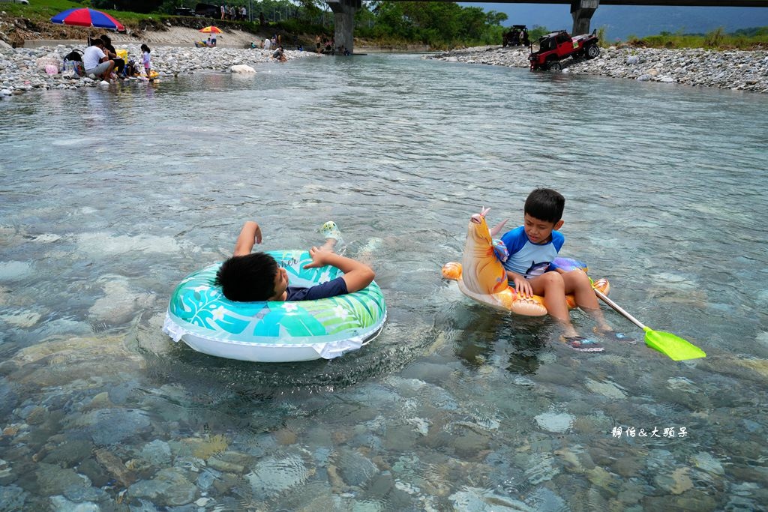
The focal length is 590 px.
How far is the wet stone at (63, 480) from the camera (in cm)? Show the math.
Endpoints: (36, 478), (90, 484)
Real span ~ 23.1 cm
Span in the image = sqrt((90 - 36)**2 + (484 - 478)**2) = 54 px
Depth = focal length * real span / span in the image = 590 * 23.1 / 54 = 252.4 cm
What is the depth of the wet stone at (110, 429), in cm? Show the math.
Endpoints: (87, 431), (148, 416)
Real span ~ 30.8 cm
Span in the image = sqrt((148 - 87)**2 + (431 - 416)**2) = 63 px
Depth = focal length * real span / span in the image = 590 * 30.8 / 63 = 288.4 cm
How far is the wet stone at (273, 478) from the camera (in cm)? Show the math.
Endpoints: (250, 485), (304, 462)
Real span ~ 26.3 cm
Span in the image = sqrt((304 - 250)**2 + (485 - 462)**2) = 59 px
Depth = focal length * real span / span in the image = 590 * 26.3 / 59 = 263.0 cm
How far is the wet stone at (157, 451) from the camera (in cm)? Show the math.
Endpoints: (140, 454), (172, 454)
Real span ~ 14.8 cm
Span in the image = 172 - 140 = 32 px
Depth = focal length * real span / span in the image = 590 * 14.8 / 32 = 272.9 cm
